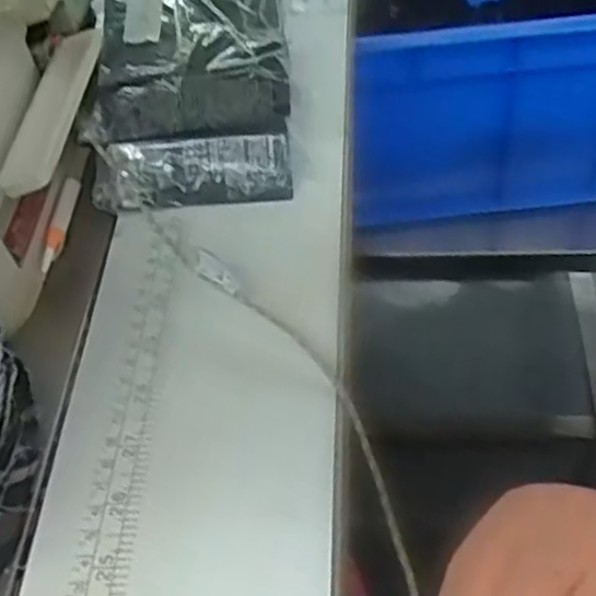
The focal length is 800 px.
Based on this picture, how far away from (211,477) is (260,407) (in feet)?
0.117

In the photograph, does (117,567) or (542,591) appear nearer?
(542,591)

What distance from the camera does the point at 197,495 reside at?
1.077ft

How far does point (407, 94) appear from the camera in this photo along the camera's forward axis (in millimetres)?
639

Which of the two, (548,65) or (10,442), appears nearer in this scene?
(10,442)

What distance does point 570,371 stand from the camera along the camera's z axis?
1185 mm

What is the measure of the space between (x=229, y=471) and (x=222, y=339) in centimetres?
6.2

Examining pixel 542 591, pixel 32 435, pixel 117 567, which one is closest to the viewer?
pixel 542 591

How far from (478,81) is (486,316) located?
1.991 feet

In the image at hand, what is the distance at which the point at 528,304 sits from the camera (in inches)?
45.23

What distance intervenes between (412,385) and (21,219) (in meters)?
0.935

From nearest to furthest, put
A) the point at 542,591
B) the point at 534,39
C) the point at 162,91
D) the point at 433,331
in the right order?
1. the point at 542,591
2. the point at 162,91
3. the point at 534,39
4. the point at 433,331

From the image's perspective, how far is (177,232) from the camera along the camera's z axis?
413 millimetres

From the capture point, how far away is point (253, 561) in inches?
12.20

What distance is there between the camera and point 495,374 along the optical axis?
1221mm

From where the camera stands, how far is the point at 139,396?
357 millimetres

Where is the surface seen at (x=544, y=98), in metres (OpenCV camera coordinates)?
(0.202, -0.163, 0.641)

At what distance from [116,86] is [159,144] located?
0.119 ft

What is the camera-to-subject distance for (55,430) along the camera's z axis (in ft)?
1.159

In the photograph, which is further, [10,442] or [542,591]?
[10,442]

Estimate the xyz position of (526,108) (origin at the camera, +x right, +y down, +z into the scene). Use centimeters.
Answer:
(19.0, -15.7, 65.2)

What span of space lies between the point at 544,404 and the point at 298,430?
0.965 meters

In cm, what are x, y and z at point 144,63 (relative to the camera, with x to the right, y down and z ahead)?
(-7.5, -11.5, 39.6)
